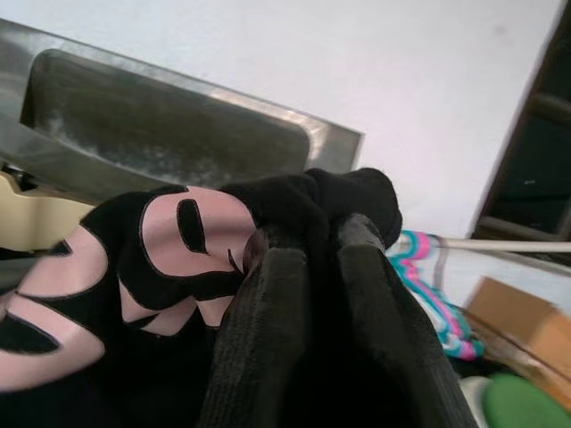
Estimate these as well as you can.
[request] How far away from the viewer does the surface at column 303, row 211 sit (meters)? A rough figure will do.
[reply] Around 0.09 meters.
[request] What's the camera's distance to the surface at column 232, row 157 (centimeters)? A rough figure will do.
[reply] Around 43 centimeters.
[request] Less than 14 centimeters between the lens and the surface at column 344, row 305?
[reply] Yes.
